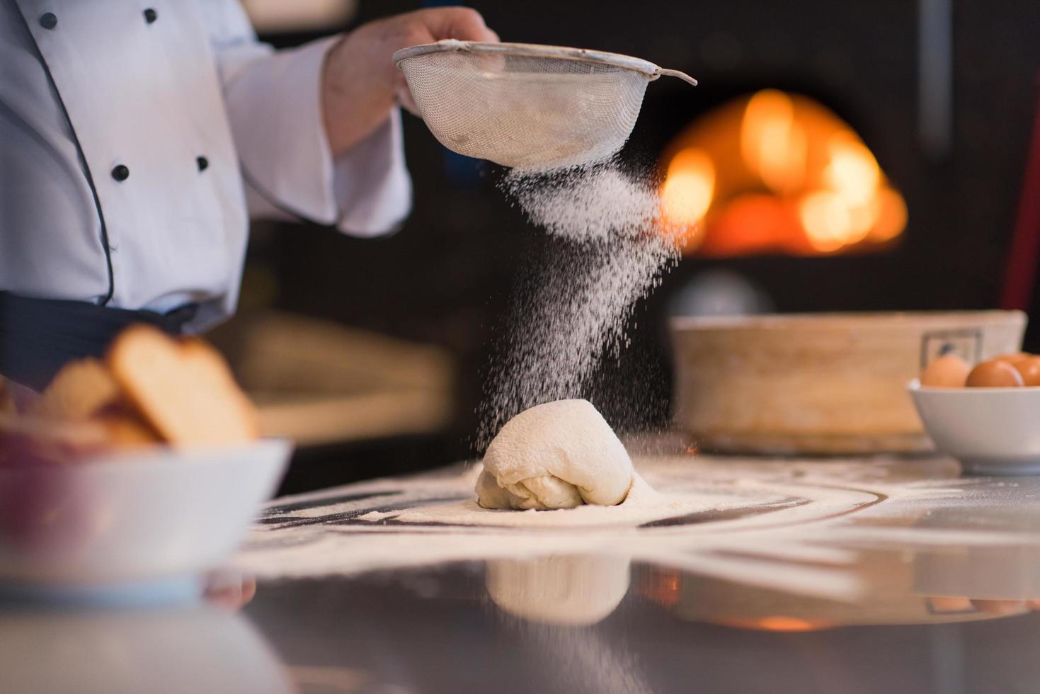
1. Is the breadth of the ball of pizza dough smaller than 0.2 m?
yep
2. What's the z-distance of the metal sieve from the camera? Round it.
It's roughly 1.3 m from the lens.
3. What would the sieve metal rim measure tip to tip? Round it.
Estimated 0.2 m.
